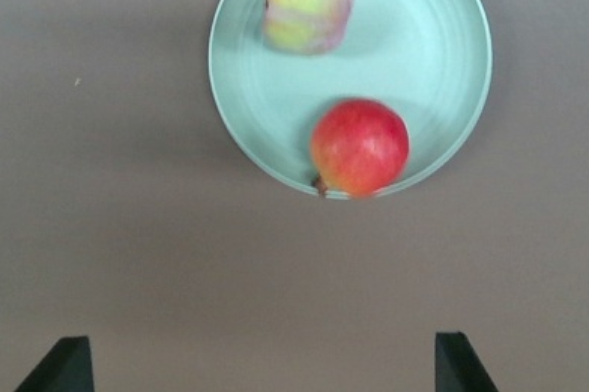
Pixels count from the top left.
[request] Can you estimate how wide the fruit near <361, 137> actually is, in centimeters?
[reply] 7.5 cm
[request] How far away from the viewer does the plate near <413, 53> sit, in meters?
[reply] 0.473 m
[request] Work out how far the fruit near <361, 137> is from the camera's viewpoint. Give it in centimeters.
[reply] 43.4 cm
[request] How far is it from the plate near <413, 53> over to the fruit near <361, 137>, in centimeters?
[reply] 9.1 cm
